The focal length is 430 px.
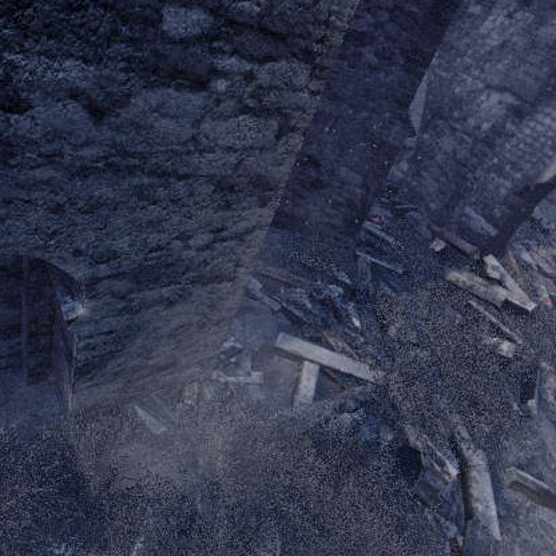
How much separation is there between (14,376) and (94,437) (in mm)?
977

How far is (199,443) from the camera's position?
355 centimetres

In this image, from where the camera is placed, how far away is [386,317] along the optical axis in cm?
563

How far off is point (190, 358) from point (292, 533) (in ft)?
4.90

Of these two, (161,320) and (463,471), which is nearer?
(161,320)

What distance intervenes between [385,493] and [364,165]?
3.99m

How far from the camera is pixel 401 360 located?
197 inches

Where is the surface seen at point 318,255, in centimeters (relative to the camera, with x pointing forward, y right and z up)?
(606, 59, 34)

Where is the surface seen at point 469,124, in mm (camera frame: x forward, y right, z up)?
(7063, 3372, 2695)

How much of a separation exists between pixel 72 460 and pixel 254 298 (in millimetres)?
2515

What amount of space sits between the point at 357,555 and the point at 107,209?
9.70 ft

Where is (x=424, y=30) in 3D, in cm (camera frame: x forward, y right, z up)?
(470, 175, 297)

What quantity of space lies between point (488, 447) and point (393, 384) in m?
1.36

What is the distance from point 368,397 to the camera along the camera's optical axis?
453 cm

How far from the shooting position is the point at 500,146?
6662mm

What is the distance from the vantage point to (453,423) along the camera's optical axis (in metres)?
4.69

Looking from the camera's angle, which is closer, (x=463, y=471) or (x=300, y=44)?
(x=300, y=44)

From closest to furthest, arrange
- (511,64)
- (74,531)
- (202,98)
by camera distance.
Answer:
1. (202,98)
2. (74,531)
3. (511,64)

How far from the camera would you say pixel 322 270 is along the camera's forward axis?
5.76 m

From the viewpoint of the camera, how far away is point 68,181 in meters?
1.98

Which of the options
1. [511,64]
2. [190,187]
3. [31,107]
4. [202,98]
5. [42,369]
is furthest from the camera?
[511,64]

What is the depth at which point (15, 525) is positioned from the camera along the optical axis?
9.27ft

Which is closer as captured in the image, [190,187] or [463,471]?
[190,187]
